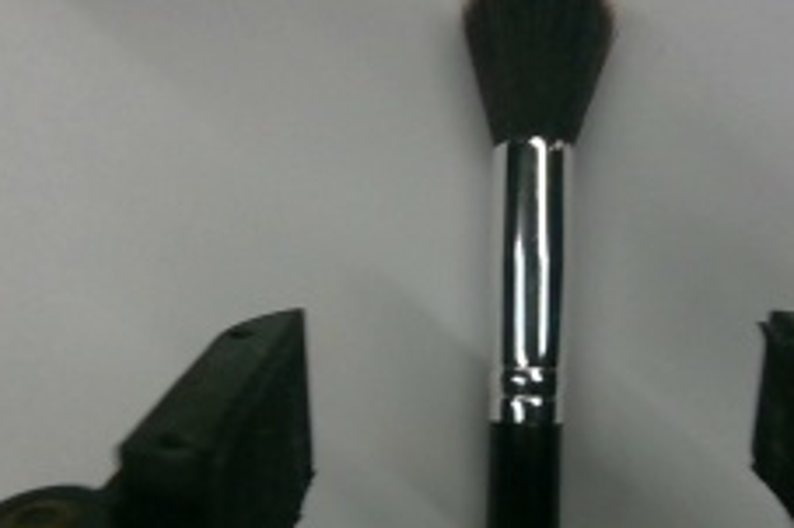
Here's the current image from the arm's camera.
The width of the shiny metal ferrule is 1.1 centimeters.
